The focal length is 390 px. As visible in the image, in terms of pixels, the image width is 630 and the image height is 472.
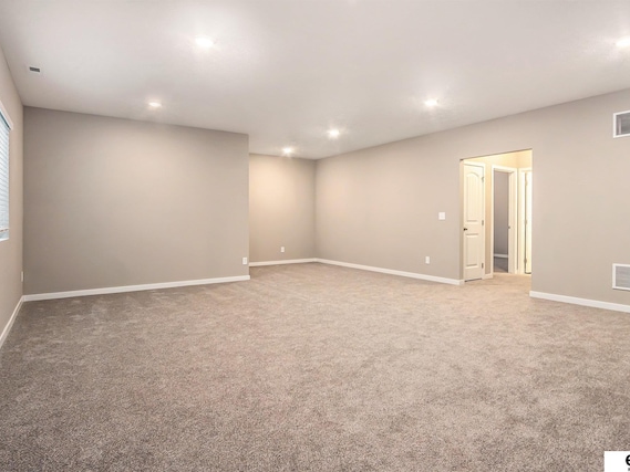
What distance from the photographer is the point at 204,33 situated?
3346 mm

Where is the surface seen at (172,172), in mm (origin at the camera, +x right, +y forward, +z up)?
(-2371, 6559, 1052)

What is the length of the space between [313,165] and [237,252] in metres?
3.90

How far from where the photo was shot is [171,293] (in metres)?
5.99

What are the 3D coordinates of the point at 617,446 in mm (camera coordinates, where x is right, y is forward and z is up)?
(1493, 1859, -1039)

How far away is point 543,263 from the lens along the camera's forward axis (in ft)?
17.7

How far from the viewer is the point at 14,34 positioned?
3440mm

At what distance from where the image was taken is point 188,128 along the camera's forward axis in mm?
6699

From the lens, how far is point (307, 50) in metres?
3.63

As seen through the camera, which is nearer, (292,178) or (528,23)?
(528,23)

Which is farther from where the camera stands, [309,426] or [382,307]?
[382,307]

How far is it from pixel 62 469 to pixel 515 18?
4.06 metres

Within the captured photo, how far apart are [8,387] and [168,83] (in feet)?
11.1

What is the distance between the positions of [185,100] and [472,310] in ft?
15.1

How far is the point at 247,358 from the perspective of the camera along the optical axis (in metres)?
3.17

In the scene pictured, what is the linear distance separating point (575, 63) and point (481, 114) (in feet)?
6.20

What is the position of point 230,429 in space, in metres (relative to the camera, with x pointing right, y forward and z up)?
(-0.45, 2.09, -1.03)

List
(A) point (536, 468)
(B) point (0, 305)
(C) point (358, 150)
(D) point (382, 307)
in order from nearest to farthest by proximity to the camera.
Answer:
(A) point (536, 468), (B) point (0, 305), (D) point (382, 307), (C) point (358, 150)

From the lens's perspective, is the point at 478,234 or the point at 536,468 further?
the point at 478,234

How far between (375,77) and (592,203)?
322cm

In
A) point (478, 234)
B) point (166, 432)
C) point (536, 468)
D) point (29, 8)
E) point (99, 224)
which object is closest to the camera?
point (536, 468)

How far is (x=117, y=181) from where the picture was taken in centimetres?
615

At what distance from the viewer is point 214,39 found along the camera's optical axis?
344 centimetres
